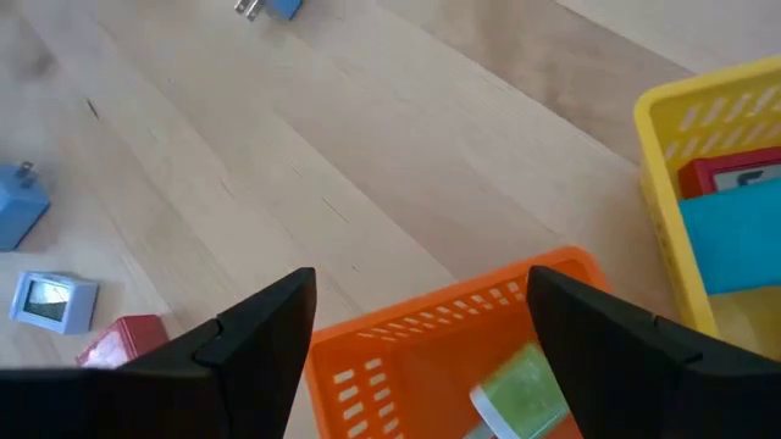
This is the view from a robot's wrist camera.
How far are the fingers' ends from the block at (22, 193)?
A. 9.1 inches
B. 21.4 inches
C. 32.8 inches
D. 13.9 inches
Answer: D. 13.9 inches
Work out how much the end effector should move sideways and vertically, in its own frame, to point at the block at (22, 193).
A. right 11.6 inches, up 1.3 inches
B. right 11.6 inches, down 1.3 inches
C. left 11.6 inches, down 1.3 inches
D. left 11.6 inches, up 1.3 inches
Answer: C. left 11.6 inches, down 1.3 inches
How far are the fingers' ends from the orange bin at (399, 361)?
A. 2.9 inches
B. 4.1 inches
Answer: B. 4.1 inches
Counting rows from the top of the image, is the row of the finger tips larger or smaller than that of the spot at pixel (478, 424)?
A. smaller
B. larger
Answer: A. smaller
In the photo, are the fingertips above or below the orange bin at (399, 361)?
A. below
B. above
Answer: B. above
